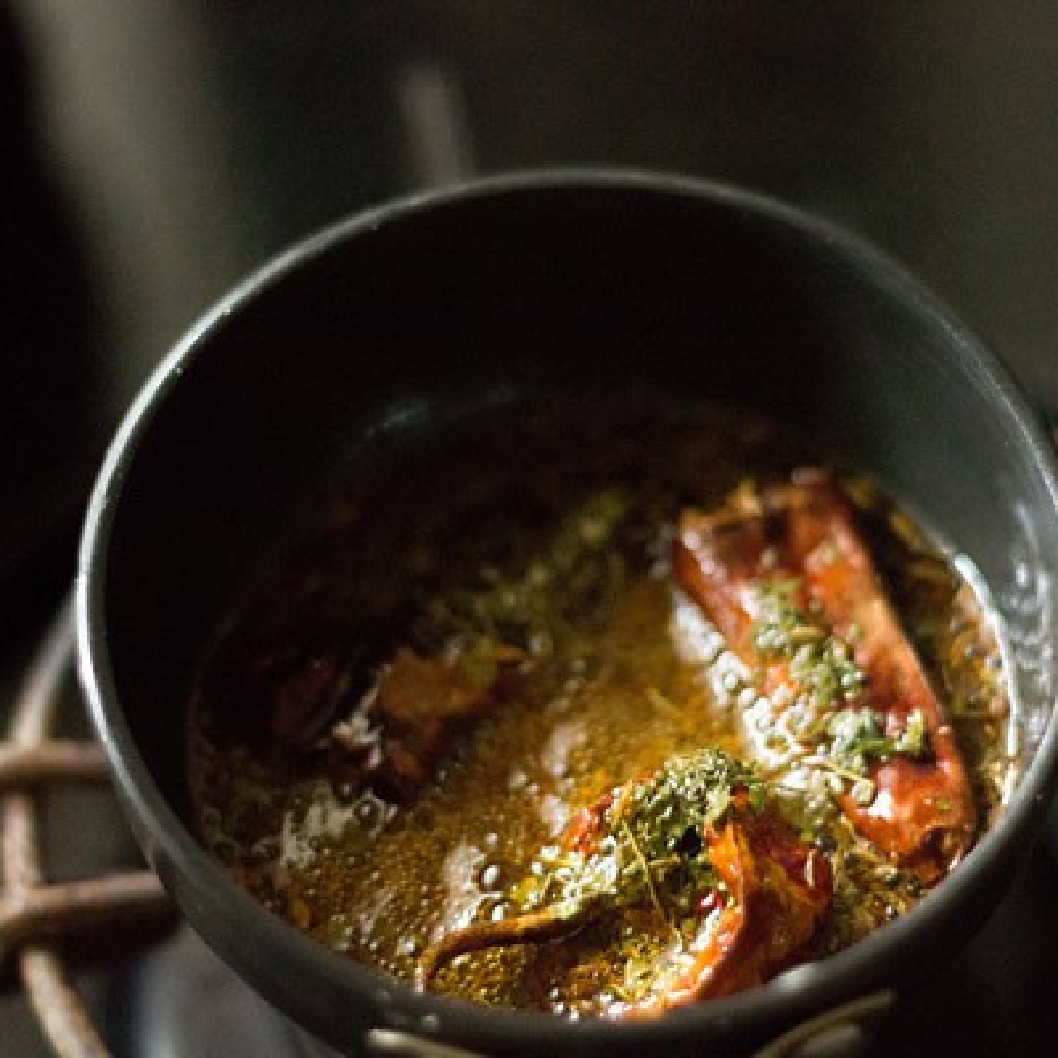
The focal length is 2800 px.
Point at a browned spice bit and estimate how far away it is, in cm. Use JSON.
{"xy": [694, 863], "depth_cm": 26.7}
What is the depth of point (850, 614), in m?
0.294
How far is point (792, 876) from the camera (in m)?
0.266
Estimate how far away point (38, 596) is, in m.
0.352
